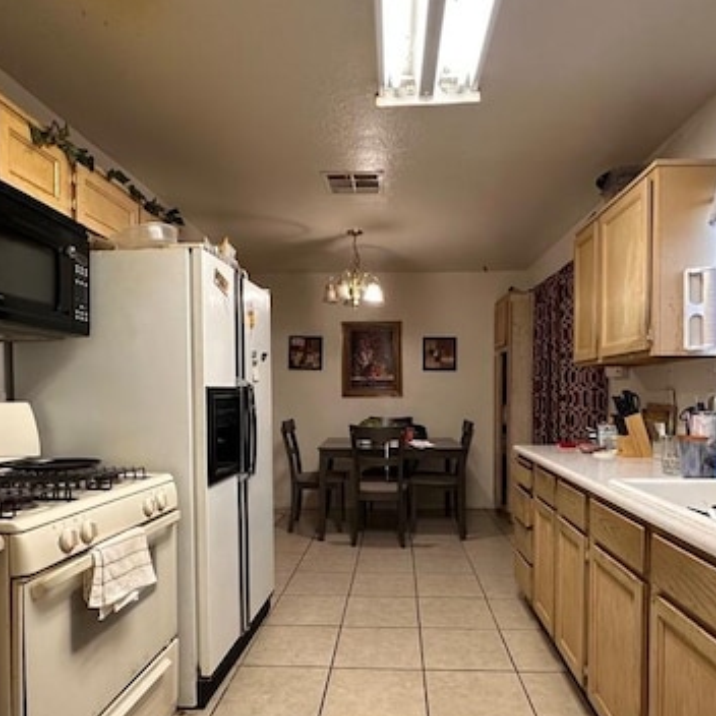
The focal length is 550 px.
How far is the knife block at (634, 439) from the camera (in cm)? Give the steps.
Endpoints: (634, 413), (634, 459)
Real size ≈ 22.1 cm
Apparent size = 459 - 413 = 46 px
Distance from the camera = focal length · real size / apparent size = 550 · 22.1 / 46 = 264.2 cm
